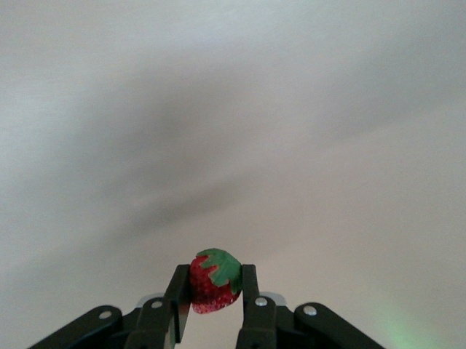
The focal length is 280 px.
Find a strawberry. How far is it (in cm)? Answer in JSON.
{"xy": [214, 269], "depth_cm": 14.3}
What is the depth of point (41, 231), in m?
0.322
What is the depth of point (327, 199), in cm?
33.0
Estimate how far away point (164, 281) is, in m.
0.369
